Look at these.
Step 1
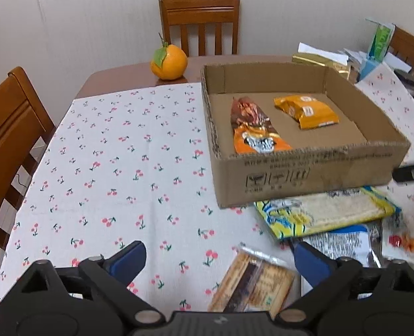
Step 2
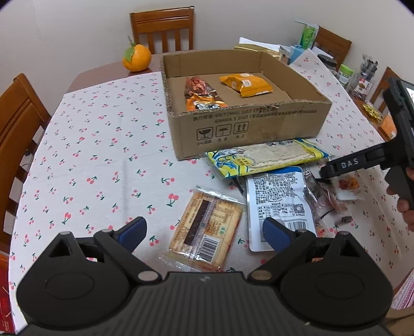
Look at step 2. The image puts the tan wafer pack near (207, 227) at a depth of 191 mm.
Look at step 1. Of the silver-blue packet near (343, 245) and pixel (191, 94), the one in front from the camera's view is the silver-blue packet near (343, 245).
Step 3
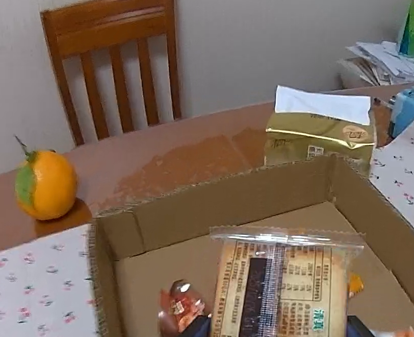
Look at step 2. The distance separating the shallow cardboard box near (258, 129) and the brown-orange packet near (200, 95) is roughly 112 mm.
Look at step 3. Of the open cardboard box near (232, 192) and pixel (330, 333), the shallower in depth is pixel (330, 333).
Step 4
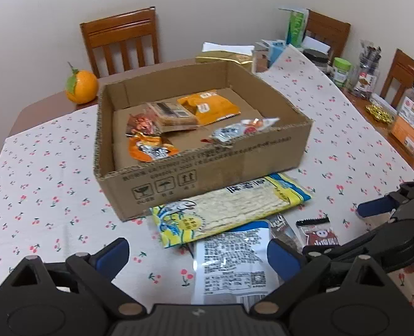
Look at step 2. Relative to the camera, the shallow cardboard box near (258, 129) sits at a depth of 255 mm.
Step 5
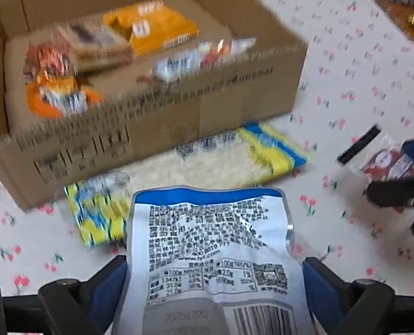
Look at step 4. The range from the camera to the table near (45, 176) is 312 mm.
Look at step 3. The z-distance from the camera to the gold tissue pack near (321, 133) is 435 mm.
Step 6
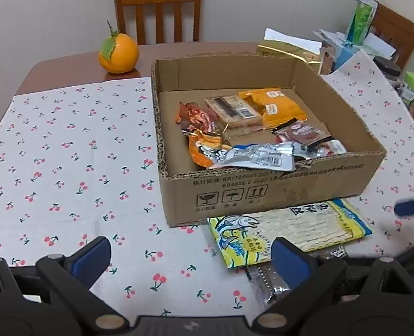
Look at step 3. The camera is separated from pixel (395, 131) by 514 mm.
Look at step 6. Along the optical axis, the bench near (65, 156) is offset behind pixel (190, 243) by 70 mm.
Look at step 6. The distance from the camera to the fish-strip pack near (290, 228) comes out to 262 mm.
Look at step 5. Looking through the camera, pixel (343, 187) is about 295 mm away.
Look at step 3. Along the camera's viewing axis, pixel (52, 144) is 1216 mm out.
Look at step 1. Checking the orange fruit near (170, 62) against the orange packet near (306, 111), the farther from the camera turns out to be the orange fruit.
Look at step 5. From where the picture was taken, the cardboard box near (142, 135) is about 267 mm away.
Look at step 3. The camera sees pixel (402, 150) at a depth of 492 mm.
